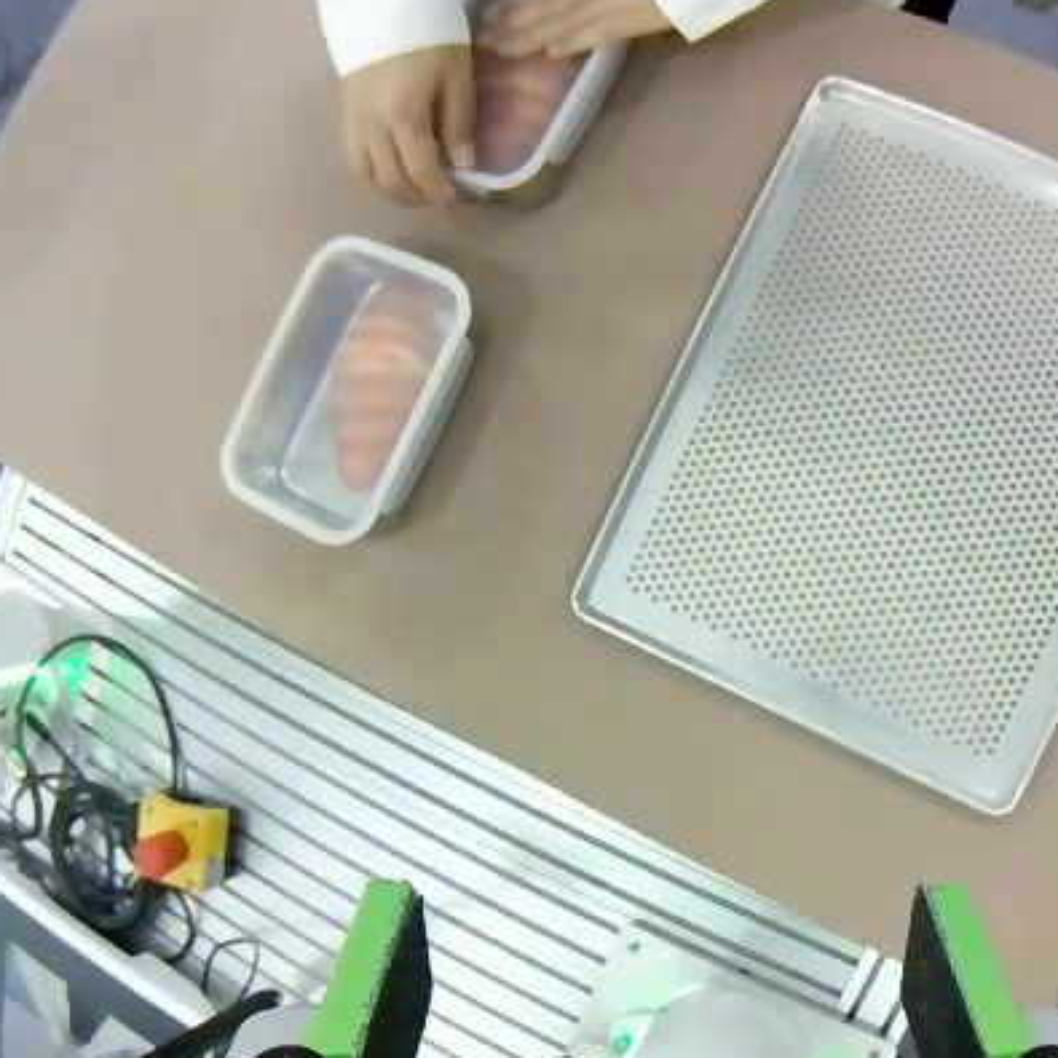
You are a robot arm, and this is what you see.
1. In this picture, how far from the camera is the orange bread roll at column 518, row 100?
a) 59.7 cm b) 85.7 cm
a) 59.7 cm
